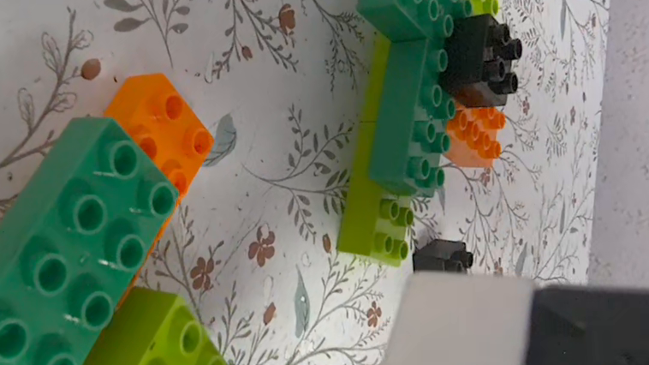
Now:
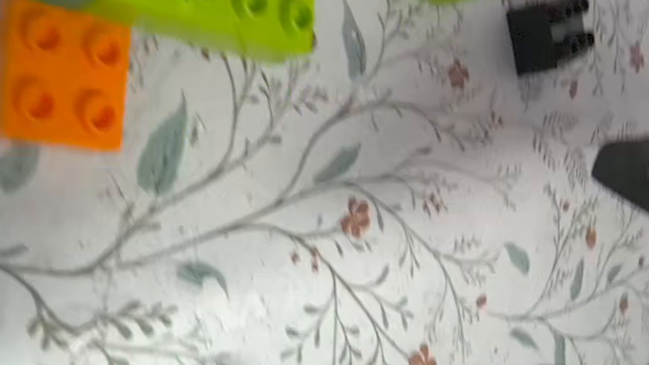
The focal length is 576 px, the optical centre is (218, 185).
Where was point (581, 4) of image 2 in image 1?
[467, 256]
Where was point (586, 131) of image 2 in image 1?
hidden
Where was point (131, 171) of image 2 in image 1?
out of view
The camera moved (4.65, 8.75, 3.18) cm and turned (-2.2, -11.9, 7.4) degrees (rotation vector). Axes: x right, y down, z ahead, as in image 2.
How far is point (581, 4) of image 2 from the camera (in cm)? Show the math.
Same point in image 1: (467, 256)
Lens distortion: small, but non-square pixels can throw off triangulation
Depth by eye ≈ 28.5 cm
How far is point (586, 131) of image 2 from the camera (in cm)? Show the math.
Same point in image 1: hidden, so can't triangulate
Depth by eye ≈ 32.2 cm
